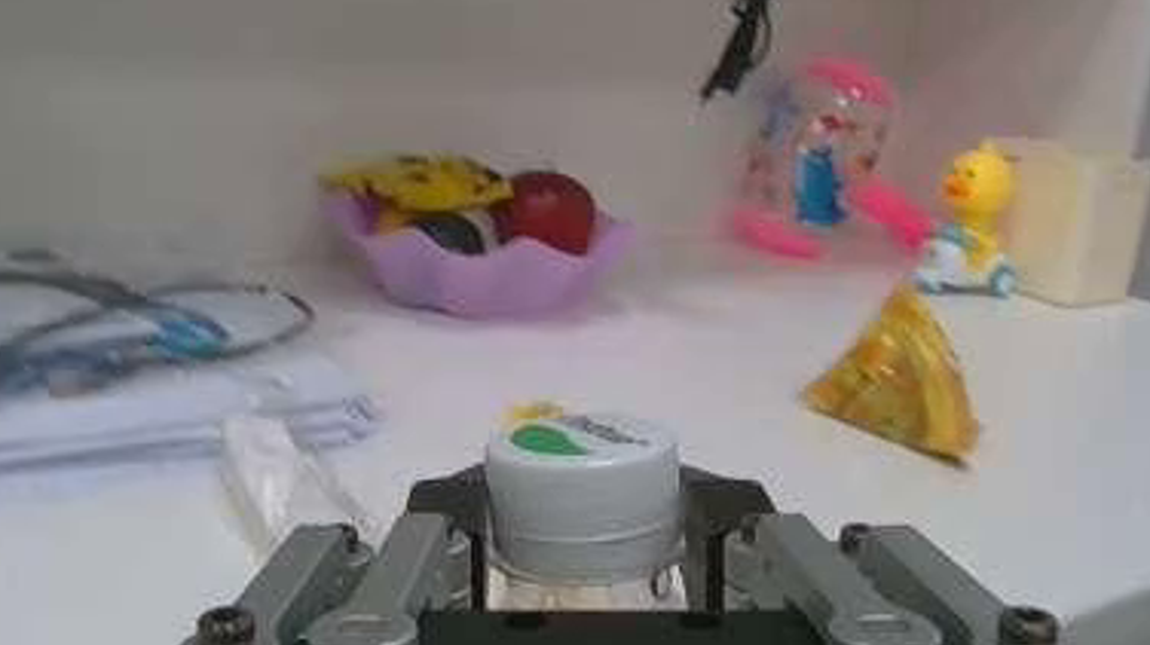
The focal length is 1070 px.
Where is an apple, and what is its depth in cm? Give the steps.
Location: (549, 206)
Endpoints: (508, 199), (594, 220)
Size in pixels = sqrt((594 - 508)^2 + (220 - 199)^2) = 89 px
Actual size ≈ 6.3 cm
Depth = focal length * actual size / size in pixels = 1070 * 6.3 / 89 = 75.7 cm
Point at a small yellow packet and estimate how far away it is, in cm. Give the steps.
Location: (894, 383)
Endpoints: (856, 344), (970, 450)
Size in pixels = sqrt((970 - 856)^2 + (450 - 344)^2) = 156 px
Actual size ≈ 7.9 cm
Depth = focal length * actual size / size in pixels = 1070 * 7.9 / 156 = 54.2 cm
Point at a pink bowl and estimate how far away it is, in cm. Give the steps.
Location: (521, 282)
Endpoints: (357, 249), (604, 272)
Size in pixels = sqrt((604 - 357)^2 + (272 - 249)^2) = 248 px
Actual size ≈ 16.5 cm
Depth = focal length * actual size / size in pixels = 1070 * 16.5 / 248 = 71.2 cm
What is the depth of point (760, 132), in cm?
98.4
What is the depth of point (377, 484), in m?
0.451
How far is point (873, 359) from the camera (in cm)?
57.4
